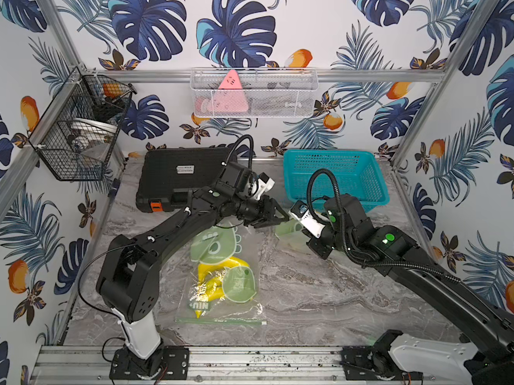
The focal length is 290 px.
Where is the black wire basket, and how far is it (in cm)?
(76, 138), 85.0 cm
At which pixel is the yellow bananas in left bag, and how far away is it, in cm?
(210, 286), 87.3 cm
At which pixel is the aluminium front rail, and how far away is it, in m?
(241, 365), 0.770 m
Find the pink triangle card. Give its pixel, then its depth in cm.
(229, 97), 92.9 cm
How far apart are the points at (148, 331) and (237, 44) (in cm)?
82.2
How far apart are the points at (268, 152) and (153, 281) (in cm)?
87.9
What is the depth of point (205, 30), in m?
0.849
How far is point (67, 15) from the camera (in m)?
0.823
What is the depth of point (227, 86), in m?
0.910
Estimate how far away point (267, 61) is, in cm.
93.4
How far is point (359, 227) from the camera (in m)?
0.558
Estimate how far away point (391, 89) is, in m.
1.021
